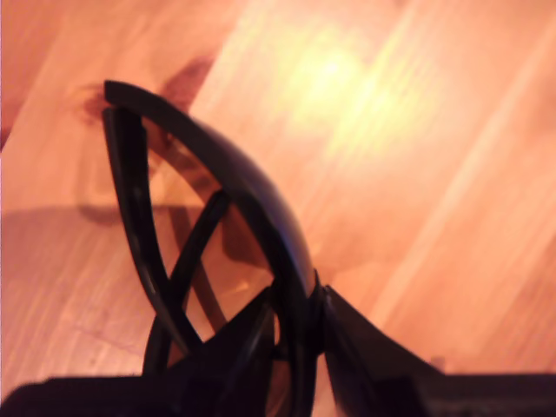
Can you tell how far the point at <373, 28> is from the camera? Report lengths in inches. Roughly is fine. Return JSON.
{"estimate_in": 5}
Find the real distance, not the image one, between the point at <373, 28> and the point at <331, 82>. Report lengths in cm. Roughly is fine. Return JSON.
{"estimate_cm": 2}
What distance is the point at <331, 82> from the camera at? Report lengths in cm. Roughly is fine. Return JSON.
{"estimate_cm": 14}
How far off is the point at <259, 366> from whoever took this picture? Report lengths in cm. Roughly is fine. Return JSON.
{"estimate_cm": 10}
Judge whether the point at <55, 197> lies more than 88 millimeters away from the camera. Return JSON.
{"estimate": true}
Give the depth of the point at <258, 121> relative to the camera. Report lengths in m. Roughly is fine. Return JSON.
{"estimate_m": 0.14}
